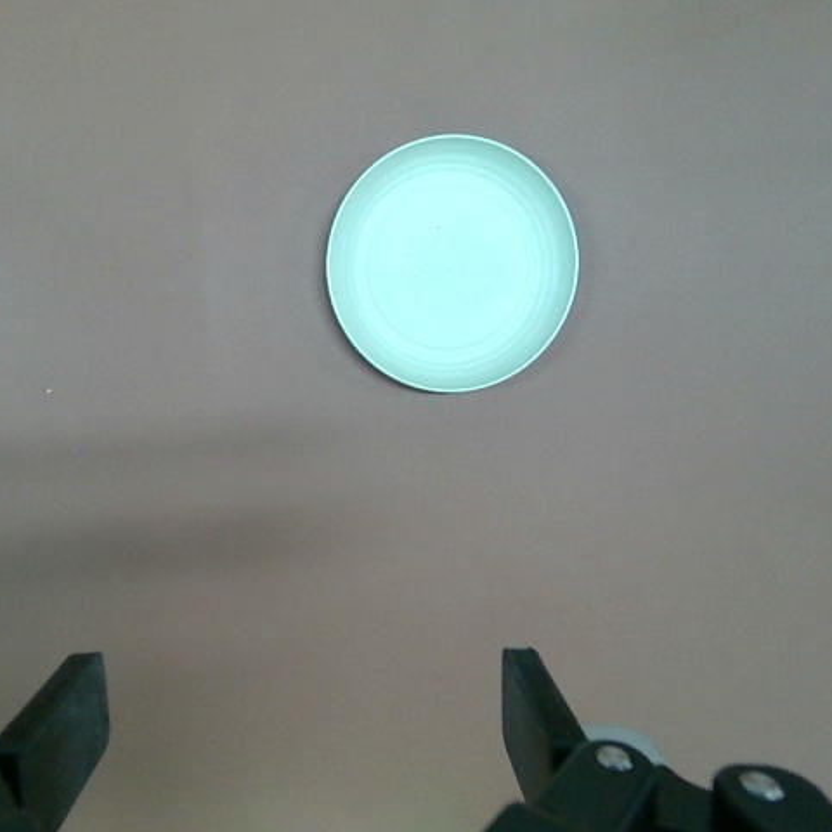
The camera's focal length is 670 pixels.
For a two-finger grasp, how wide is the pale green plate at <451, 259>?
Something like 0.227 meters.

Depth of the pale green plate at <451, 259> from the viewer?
Somewhere near 0.616 meters.

